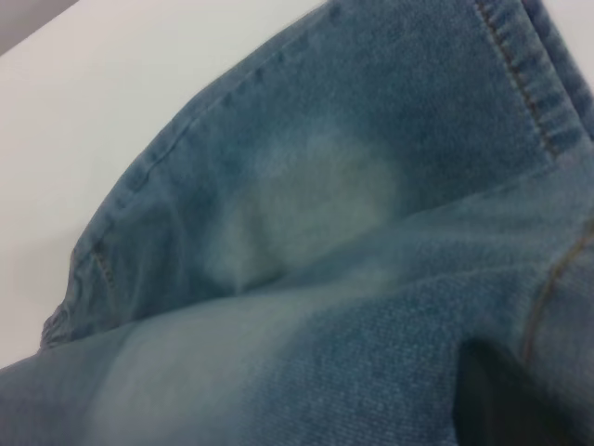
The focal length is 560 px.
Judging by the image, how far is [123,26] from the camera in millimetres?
464

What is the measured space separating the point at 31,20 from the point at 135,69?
17.4 cm

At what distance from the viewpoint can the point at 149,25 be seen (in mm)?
443

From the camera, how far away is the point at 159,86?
440 millimetres

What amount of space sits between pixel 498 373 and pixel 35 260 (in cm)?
57.1

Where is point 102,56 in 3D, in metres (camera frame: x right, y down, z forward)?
(-0.161, -0.147, 0.485)

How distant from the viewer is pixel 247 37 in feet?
1.242

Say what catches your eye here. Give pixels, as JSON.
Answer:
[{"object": "leg", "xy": [305, 204]}, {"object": "hem", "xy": [529, 66]}]

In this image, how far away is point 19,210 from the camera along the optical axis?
1.973 ft

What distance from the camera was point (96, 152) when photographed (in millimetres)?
503

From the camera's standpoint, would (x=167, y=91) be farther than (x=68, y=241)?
No

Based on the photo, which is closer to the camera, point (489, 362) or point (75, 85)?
point (489, 362)

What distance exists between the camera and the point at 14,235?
0.612m

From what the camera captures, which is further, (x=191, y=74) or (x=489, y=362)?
(x=191, y=74)

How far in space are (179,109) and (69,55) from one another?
166 millimetres

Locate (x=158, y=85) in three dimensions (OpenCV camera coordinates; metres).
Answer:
(-0.104, -0.111, 0.441)

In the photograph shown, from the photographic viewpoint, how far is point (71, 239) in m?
0.542
